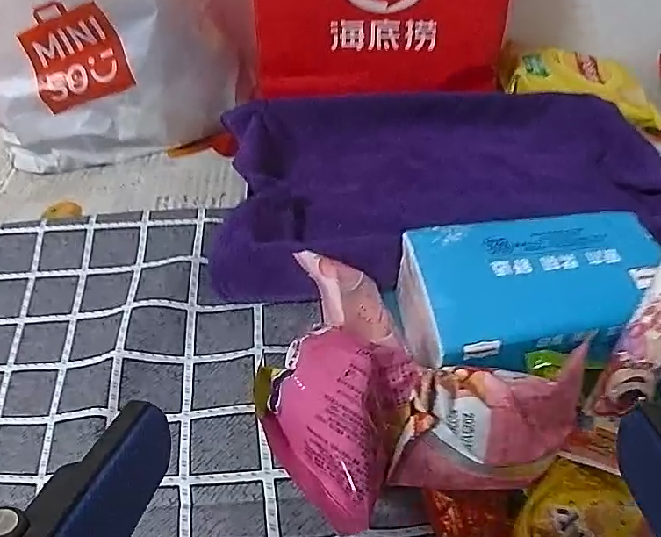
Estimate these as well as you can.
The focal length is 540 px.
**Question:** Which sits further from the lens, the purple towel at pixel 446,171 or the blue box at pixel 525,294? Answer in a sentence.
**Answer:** In terms of distance to the camera, between the blue box at pixel 525,294 and the purple towel at pixel 446,171 the larger belongs to the purple towel.

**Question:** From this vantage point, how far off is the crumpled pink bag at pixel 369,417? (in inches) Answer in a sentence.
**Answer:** Relative to the camera, the crumpled pink bag at pixel 369,417 sits at a depth of 8.5 in.

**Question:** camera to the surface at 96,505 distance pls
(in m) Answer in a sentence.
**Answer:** Measured from the camera, the surface at 96,505 is 0.078 m away.

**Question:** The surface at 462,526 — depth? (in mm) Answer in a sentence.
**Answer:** From the lens, the surface at 462,526 is about 208 mm away.

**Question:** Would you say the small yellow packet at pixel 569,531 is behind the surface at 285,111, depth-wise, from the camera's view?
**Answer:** No.

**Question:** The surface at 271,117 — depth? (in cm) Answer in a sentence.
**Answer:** The camera is separated from the surface at 271,117 by 45.6 cm.

